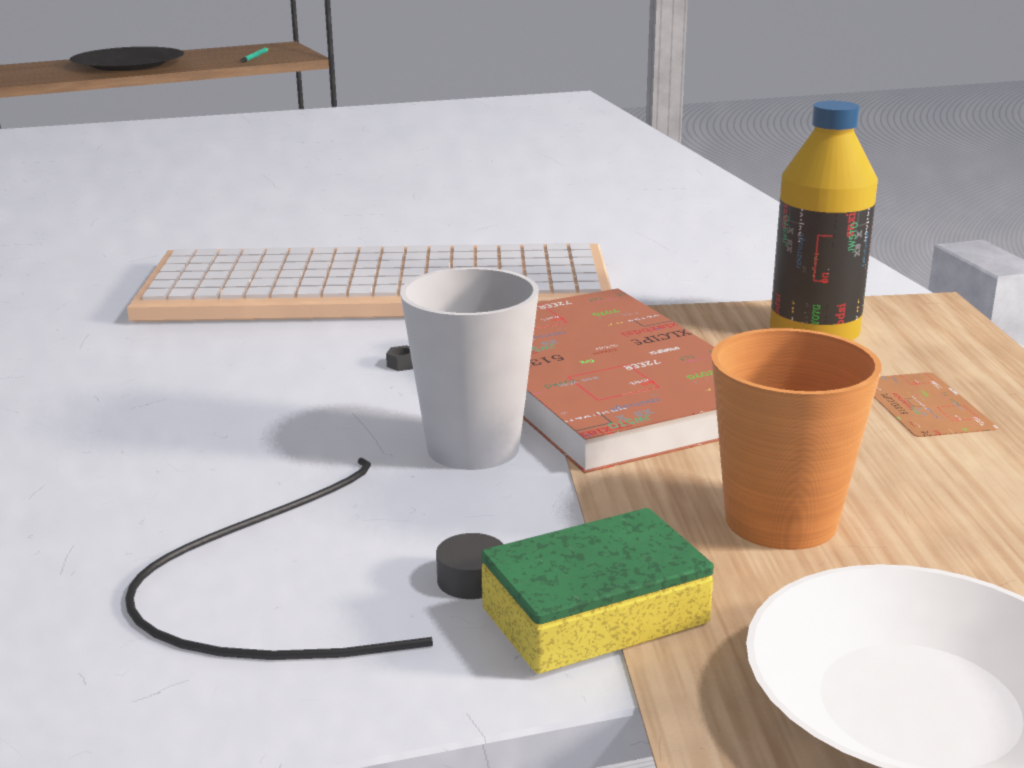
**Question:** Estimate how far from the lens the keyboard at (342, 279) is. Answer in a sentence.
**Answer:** Seen from the camera, the keyboard at (342, 279) lies at a depth of 964 mm.

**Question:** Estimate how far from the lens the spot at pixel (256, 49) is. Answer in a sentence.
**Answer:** Seen from the camera, the spot at pixel (256, 49) lies at a depth of 2460 mm.

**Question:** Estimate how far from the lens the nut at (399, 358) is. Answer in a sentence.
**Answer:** Seen from the camera, the nut at (399, 358) lies at a depth of 848 mm.

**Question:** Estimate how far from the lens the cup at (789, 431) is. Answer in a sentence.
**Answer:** Seen from the camera, the cup at (789, 431) lies at a depth of 601 mm.

